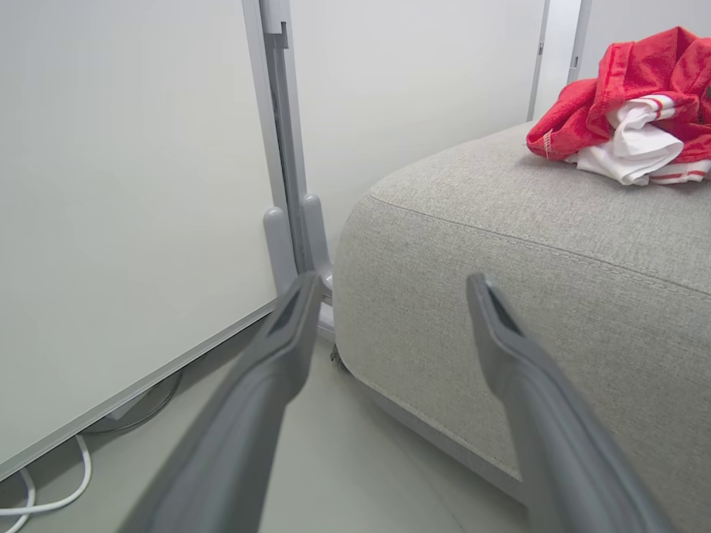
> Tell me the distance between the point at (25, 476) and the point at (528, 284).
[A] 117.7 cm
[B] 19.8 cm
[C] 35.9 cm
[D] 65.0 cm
D
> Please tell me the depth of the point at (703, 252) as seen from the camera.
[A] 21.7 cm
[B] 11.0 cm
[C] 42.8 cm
A
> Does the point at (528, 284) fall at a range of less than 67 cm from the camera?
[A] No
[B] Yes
B
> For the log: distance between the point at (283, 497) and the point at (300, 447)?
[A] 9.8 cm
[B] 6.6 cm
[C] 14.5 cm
B
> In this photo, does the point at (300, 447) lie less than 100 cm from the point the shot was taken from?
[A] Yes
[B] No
A
